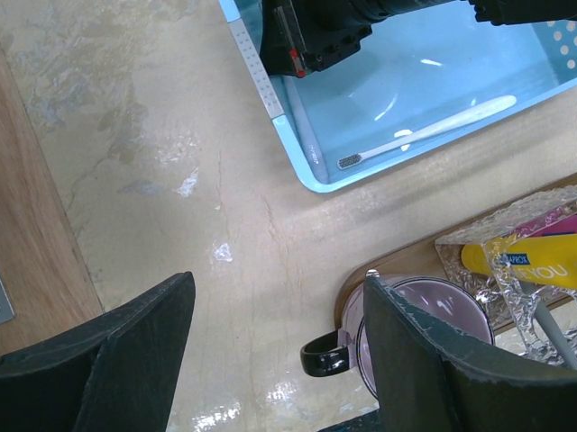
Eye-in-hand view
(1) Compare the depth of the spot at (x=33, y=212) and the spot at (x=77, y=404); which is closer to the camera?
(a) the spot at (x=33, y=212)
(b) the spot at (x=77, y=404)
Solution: b
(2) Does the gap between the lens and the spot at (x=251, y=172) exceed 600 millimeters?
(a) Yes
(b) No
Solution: b
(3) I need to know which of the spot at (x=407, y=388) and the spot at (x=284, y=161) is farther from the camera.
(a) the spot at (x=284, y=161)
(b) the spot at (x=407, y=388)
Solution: a
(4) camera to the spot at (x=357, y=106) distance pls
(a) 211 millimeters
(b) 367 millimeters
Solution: b
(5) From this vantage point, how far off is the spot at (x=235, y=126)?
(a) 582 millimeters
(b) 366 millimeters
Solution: b
